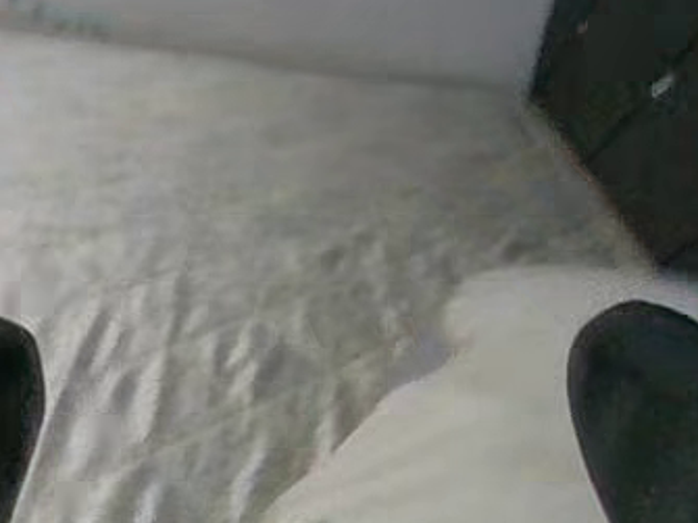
How much distance lies between pixel x=7, y=255 and pixel x=288, y=161, point to point (centimeters)?
Answer:
38.3 cm
How much distance lies between pixel x=453, y=451 and pixel x=609, y=219, point to point (centimeters)?
Answer:
67.4 cm
How much distance lies between pixel x=407, y=511 and pixel x=480, y=242, point to point (centimeters)?
Answer:
57.4 cm
